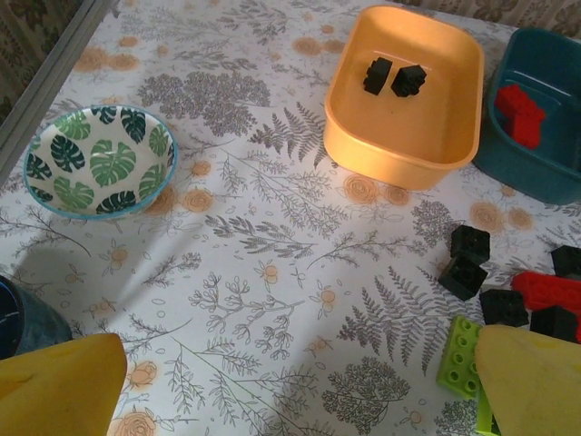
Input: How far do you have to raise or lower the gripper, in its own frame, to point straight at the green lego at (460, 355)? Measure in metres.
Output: You'd move 0.169 m down.
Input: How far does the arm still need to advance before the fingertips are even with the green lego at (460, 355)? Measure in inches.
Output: Something like 6.1 in.
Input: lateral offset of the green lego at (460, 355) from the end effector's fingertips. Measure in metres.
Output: That's 0.143 m to the right.
